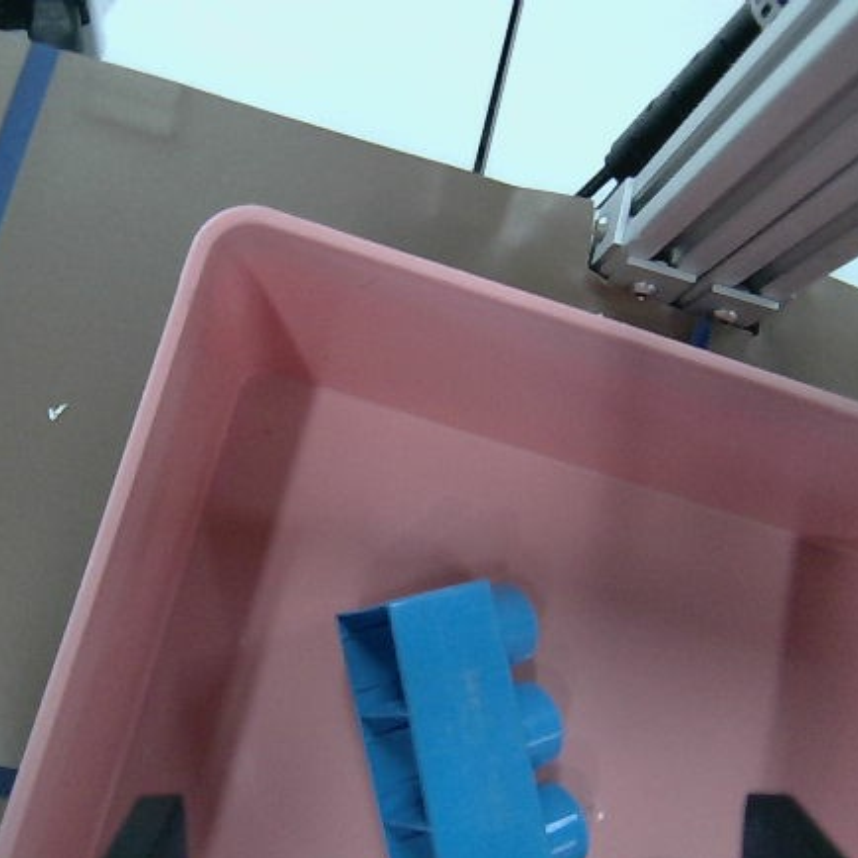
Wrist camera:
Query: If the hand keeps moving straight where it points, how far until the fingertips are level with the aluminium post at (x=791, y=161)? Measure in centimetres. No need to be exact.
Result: 10 centimetres
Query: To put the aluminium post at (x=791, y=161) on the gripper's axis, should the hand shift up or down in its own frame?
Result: up
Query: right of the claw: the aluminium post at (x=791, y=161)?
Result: yes
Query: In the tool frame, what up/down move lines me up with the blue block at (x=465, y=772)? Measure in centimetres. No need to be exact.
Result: 4 centimetres down
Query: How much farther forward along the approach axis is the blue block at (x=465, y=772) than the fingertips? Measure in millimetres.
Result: 105 millimetres
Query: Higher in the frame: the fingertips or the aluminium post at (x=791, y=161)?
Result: the aluminium post at (x=791, y=161)
